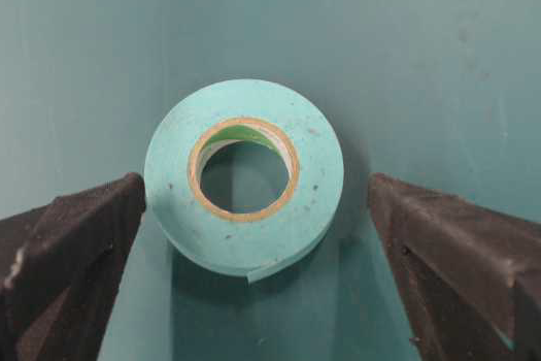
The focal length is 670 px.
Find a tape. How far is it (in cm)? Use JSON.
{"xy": [251, 245], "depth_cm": 17.2}
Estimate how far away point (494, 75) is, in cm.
19.6
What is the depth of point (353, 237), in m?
0.18
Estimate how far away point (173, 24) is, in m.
0.21
